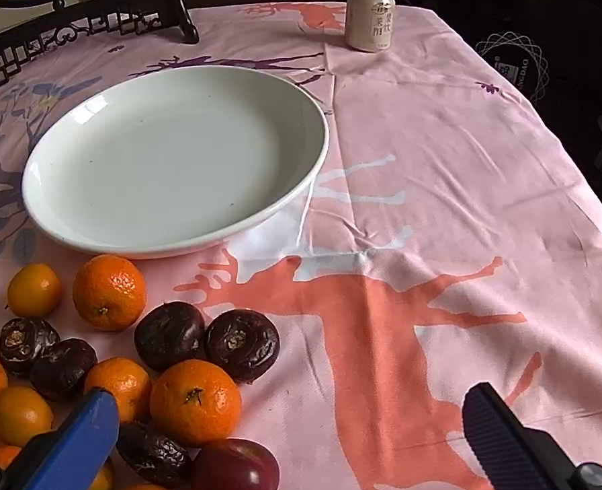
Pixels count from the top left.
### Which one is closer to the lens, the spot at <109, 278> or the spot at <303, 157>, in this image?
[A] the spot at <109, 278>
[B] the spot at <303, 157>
[A]

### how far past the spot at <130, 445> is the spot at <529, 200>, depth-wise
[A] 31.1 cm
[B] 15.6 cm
[B]

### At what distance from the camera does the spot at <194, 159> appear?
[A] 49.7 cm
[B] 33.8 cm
[B]

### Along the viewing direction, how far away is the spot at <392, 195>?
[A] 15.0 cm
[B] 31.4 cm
[B]

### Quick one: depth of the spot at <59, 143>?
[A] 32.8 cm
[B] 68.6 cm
[A]

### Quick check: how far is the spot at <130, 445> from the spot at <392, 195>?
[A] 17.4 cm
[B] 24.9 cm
[B]

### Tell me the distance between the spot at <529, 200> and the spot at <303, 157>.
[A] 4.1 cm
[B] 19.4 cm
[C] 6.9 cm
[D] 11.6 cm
[B]

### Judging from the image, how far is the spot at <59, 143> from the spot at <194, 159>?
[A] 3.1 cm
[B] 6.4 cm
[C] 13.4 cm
[C]

